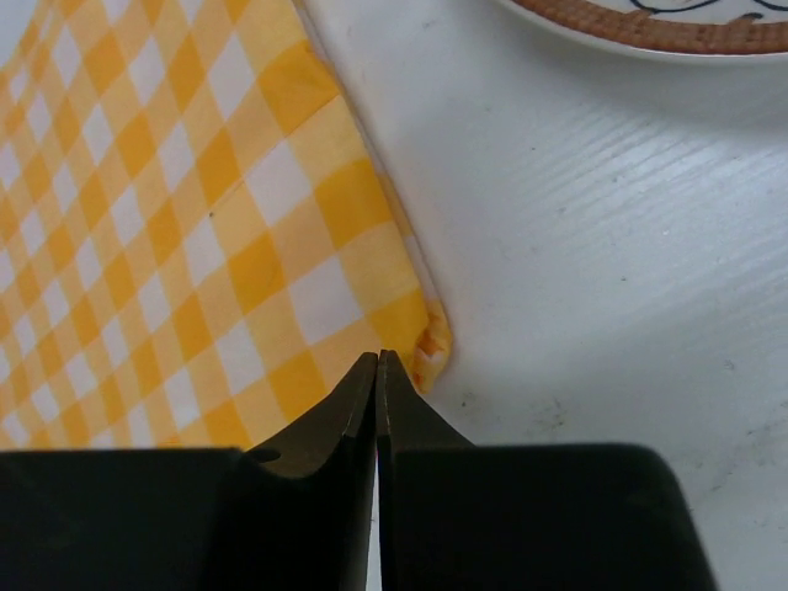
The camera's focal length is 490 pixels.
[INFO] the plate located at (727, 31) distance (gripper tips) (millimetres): 118
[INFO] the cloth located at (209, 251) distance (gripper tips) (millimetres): 111
